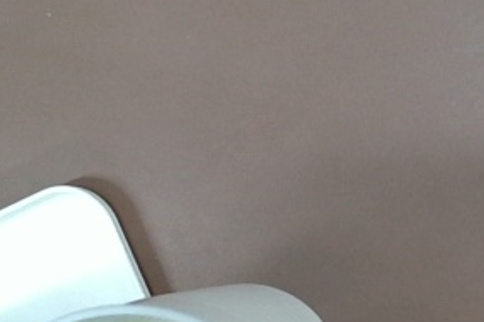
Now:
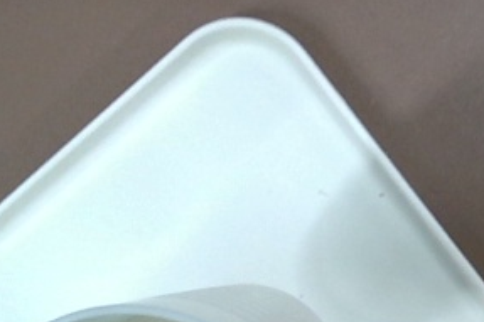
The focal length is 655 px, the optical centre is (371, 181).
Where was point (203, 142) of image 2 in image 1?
[46, 252]
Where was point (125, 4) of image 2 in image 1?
[17, 147]
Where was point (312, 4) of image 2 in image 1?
[132, 187]
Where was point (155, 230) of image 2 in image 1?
[5, 296]
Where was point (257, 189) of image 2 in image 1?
[72, 292]
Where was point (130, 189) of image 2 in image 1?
out of view
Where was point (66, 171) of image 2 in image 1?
out of view
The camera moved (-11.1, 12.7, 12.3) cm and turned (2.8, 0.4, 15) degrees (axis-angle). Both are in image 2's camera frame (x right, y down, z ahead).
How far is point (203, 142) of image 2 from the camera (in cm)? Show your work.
In image 1: (46, 252)
Lens distortion: small
Without the rotation = (46, 252) rotated by (-2.8, -0.4, -15) degrees = (71, 368)
Parallax in y = 368 - 142 = 226 px
Pixels from centre = 368 - 181 = 187 px
Depth = (focal length * move down - pixels from centre * move ahead) / parallax = (655 * 12.7 - 187 * 12.3) / 226 = (8318.5 - 2300.1) / 226 = 6018.4 / 226 = 26.6 cm
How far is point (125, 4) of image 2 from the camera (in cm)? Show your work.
In image 1: (17, 147)
Lens distortion: small
Without the rotation = (17, 147) rotated by (-2.8, -0.4, -15) degrees = (18, 272)
Parallax in y = 272 - 4 = 268 px
Pixels from centre = 272 - 181 = 91 px
Depth = (focal length * move down - pixels from centre * move ahead) / parallax = (655 * 12.7 - 91 * 12.3) / 268 = (8318.5 - 1119.3) / 268 = 7199.2 / 268 = 26.9 cm
